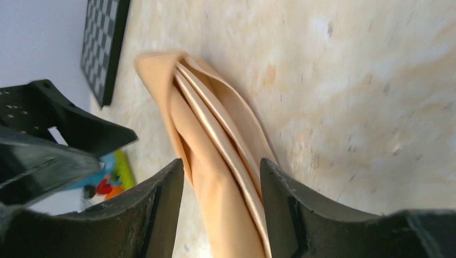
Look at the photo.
Prompt: What advance is still needed to bring the fingertips level with the cloth at (x=219, y=142)?
Response: 0.030 meters

Prompt: How much do the fingers need to go left or right to get in line with the cloth at (x=219, y=142)?
Response: 0.003 meters to the left

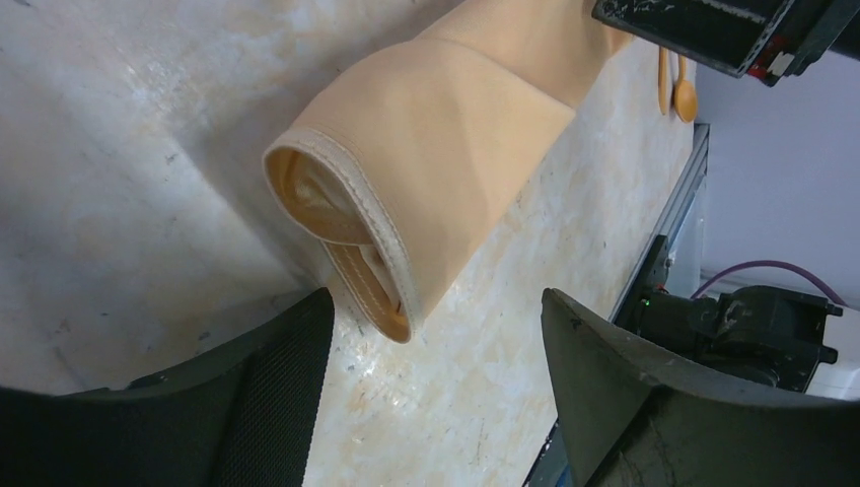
Prompt: What advance is still needed to bring the fingertips level with the cloth at (x=402, y=162)?
Response: 0.015 meters

Prompt: How much do the fingers need to go left or right to get in line with the cloth at (x=402, y=162)?
Response: 0.010 meters to the left

